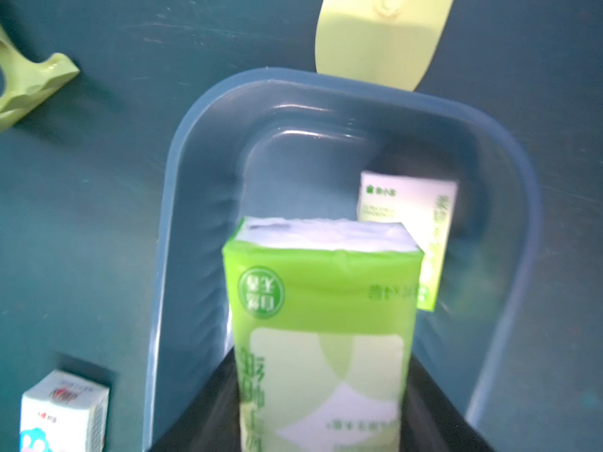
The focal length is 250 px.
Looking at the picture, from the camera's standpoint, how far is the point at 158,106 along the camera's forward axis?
0.582 feet

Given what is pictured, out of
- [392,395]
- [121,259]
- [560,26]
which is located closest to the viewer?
[392,395]

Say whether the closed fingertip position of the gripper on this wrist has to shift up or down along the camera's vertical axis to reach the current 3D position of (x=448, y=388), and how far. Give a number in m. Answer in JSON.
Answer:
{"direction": "down", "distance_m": 0.036}

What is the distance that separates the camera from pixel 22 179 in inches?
7.88

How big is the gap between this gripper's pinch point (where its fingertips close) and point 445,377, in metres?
0.10

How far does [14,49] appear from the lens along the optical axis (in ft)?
0.55

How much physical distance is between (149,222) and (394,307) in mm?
193

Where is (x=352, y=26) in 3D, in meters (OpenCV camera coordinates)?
(0.031, -0.112, 0.146)

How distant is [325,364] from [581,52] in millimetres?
223

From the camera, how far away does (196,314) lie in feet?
0.54

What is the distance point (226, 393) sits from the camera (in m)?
0.07

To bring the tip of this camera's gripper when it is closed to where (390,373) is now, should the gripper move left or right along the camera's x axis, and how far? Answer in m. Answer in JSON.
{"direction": "right", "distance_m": 0.019}

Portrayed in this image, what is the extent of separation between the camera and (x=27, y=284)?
218 millimetres

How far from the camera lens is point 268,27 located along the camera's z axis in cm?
15.9

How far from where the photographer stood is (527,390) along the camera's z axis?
0.19m

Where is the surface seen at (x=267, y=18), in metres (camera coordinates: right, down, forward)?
(-0.022, -0.125, 0.158)

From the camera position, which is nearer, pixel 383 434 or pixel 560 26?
pixel 383 434

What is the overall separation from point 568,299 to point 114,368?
0.35 m

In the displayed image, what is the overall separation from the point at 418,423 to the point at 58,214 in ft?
0.86

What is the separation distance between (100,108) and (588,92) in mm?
323

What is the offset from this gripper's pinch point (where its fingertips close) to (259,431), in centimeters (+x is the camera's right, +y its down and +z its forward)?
(-1.5, 0.5, -2.6)

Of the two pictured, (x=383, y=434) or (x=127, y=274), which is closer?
(x=383, y=434)

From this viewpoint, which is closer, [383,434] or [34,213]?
[383,434]

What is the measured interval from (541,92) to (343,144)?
125mm

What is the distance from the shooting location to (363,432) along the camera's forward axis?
0.07 metres

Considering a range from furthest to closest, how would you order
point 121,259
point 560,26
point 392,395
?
point 121,259 > point 560,26 > point 392,395

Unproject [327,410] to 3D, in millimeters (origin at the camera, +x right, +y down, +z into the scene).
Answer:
(7, 45, 68)
